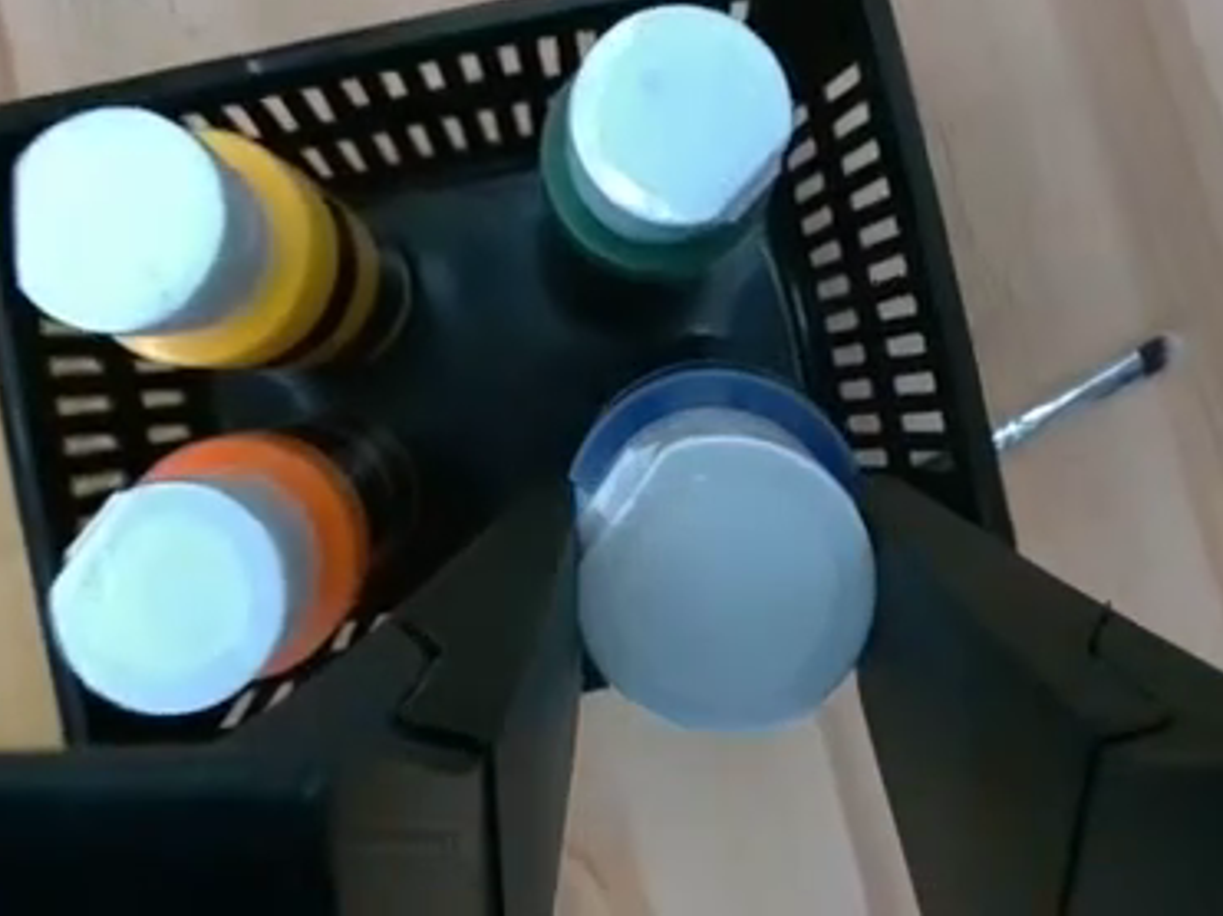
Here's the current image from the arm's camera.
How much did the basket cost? Can't tell from the photo.
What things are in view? A black slotted basket, four bottles with white caps, a small brush and the gripper's dark fingers are on or above a wooden surface.
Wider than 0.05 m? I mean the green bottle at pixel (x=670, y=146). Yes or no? no
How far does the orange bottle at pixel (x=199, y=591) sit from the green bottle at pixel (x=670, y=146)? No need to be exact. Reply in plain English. About 0.07 m.
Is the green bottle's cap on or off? The green bottle's cap is on.
